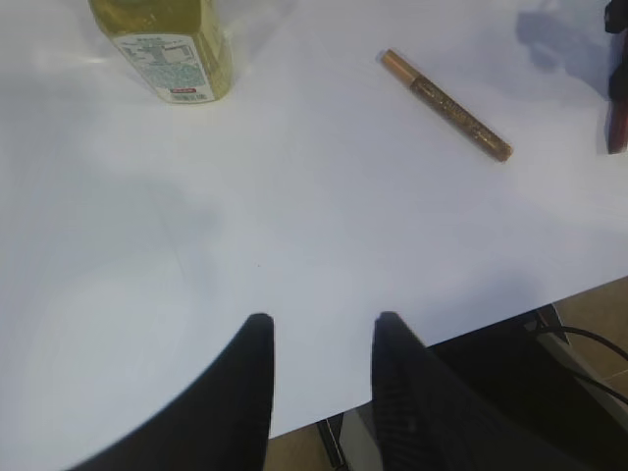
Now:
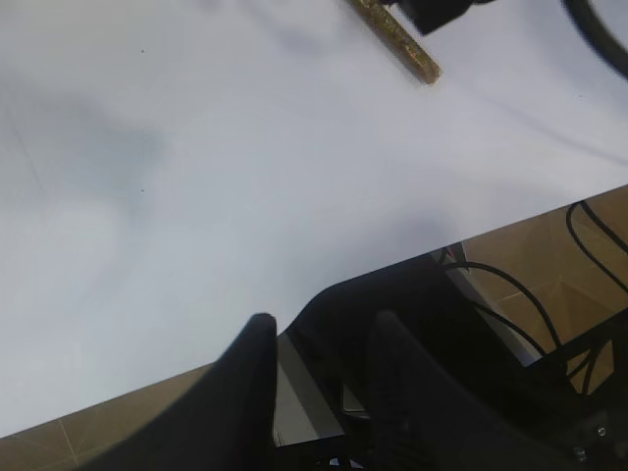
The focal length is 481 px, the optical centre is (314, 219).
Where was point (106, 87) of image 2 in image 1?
[233, 184]
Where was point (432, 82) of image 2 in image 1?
[505, 160]
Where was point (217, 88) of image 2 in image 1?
[318, 178]
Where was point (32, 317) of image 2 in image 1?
[173, 373]
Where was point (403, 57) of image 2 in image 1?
[476, 141]
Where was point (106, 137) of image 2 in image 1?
[232, 223]
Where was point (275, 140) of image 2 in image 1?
[367, 218]
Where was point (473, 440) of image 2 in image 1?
on the gripper
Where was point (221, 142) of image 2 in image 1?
[322, 222]
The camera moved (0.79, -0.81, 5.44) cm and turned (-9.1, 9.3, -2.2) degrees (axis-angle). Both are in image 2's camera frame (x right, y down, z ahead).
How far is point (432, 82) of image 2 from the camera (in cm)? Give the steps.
Match in image 1: (505, 160)
Lens distortion: small
Corrected for the turn = (505, 160) rotated by (9.1, -9.3, 2.2) degrees = (427, 91)
Parallax in y = 91 - 82 = 9 px, too small to triangulate
Estimated depth ≈ 34.9 cm
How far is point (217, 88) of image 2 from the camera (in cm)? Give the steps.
Match in image 1: (318, 178)
Lens distortion: small
Corrected for the turn = (318, 178) rotated by (9.1, -9.3, 2.2) degrees = (241, 97)
Parallax in x = 241 - 217 = 24 px
Pixels from centre = 241 - 314 = -73 px
Depth = (focal length · move right - pixels from centre · move ahead) / parallax = (481 · 0.79 - (-73) · 5.44) / 24 = (379.99 - (-397.12)) / 24 = 777.11 / 24 = 32.4 cm
